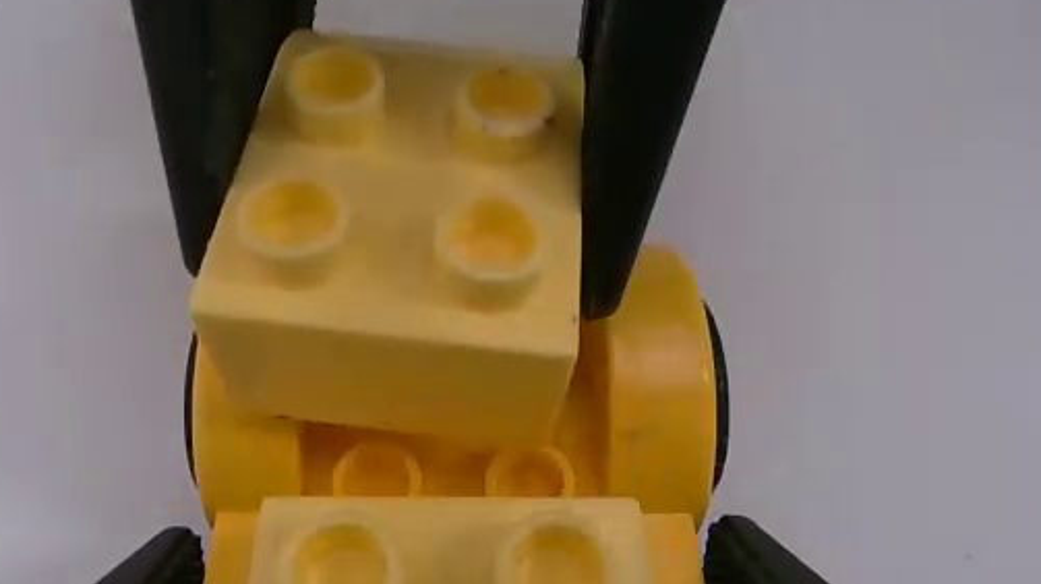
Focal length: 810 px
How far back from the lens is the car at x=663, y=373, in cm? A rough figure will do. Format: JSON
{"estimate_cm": 8}
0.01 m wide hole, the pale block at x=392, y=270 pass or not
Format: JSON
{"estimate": false}
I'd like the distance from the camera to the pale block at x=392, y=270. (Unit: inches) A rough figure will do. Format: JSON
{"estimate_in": 3}
